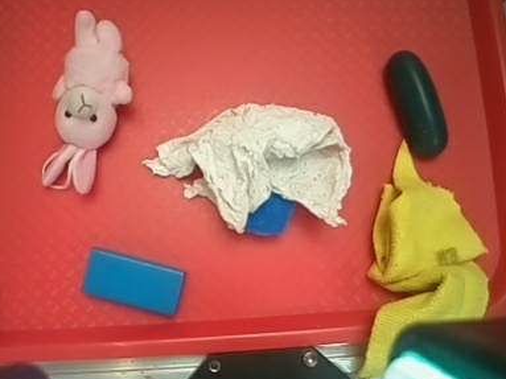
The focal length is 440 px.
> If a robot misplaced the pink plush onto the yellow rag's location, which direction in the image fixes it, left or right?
left
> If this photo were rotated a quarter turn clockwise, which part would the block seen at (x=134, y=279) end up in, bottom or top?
top
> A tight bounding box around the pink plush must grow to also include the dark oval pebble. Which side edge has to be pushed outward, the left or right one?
right
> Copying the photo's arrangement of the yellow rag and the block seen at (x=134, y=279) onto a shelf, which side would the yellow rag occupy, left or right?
right
